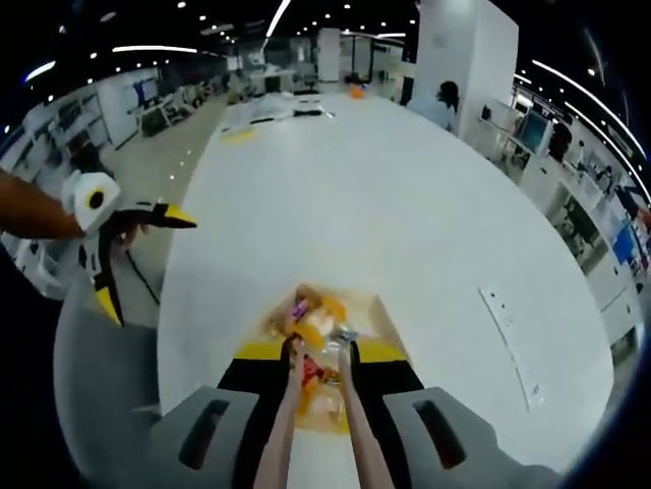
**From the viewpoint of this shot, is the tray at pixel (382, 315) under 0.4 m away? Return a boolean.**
true

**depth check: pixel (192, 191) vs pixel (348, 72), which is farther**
pixel (348, 72)

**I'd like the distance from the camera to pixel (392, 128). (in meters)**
~0.83 m

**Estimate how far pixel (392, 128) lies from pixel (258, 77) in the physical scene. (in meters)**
~4.97 m

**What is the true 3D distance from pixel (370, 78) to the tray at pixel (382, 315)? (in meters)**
~6.07 m

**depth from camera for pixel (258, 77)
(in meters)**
~3.86 m

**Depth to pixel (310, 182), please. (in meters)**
~0.53 m

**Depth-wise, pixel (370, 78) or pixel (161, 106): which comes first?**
pixel (161, 106)

